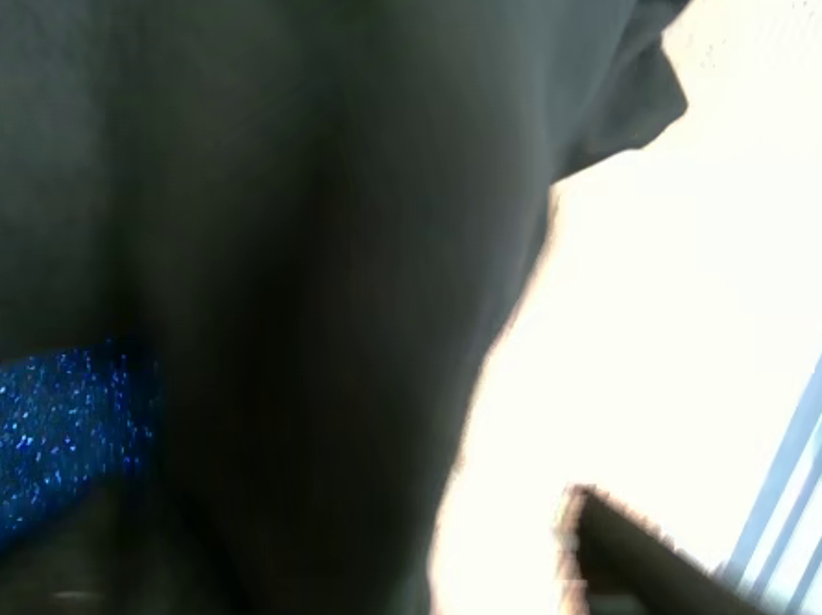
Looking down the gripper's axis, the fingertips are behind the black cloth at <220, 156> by 0.015 m.
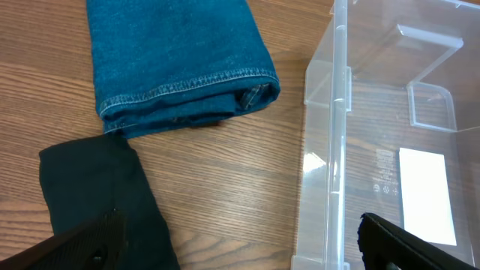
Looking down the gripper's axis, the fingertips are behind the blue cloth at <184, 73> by 0.200 m.
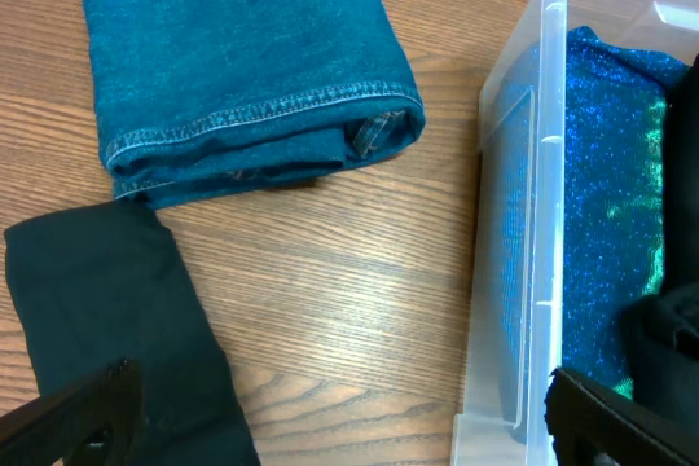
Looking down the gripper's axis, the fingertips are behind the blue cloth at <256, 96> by 0.198 m.
